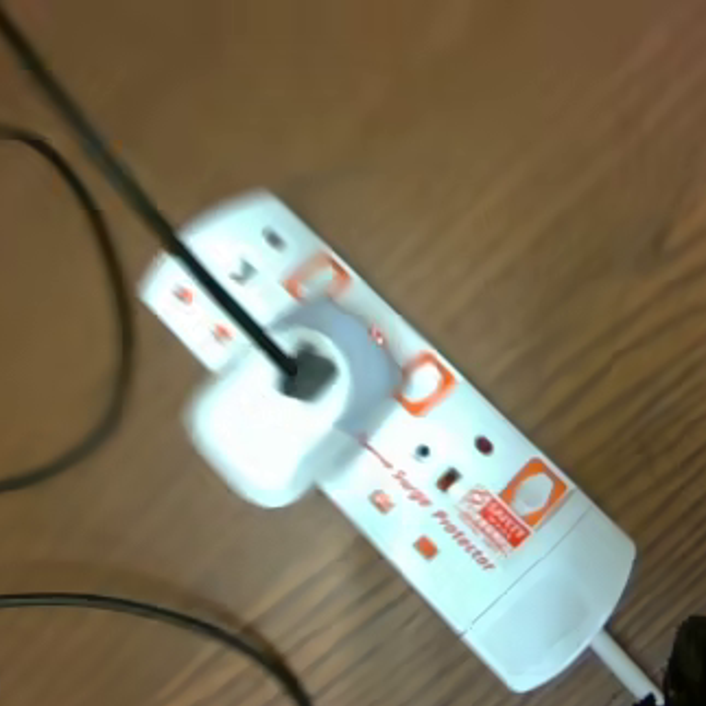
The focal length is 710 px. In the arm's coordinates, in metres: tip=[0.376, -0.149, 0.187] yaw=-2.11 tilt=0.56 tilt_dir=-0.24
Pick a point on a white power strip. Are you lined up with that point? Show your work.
White power strip: pixel (475, 514)
Where the gripper would land: (409, 536)
Error right in the picture ≈ 0.022 m
Error up in the picture ≈ 0.008 m
Picture right, in the arm's axes = (cos(yaw), sin(yaw)) = (cos(-2.11), sin(-2.11)) = (-0.513, -0.858)
Picture up, in the arm's axes = (-sin(yaw), cos(yaw)) = (0.858, -0.513)
Move = error right × picture right + error up × picture up = 0.022 × (-0.513, -0.858) + 0.008 × (0.858, -0.513) = (-0.004, -0.023) m
New position = tip + move = (0.376, -0.149) + (-0.004, -0.023) = (0.372, -0.172) m
Distance to move = √((-0.004)² + (-0.023)²) = 0.023 m
Lined up (within 0.02 m)? 0.023 ≥ 0.02, so no
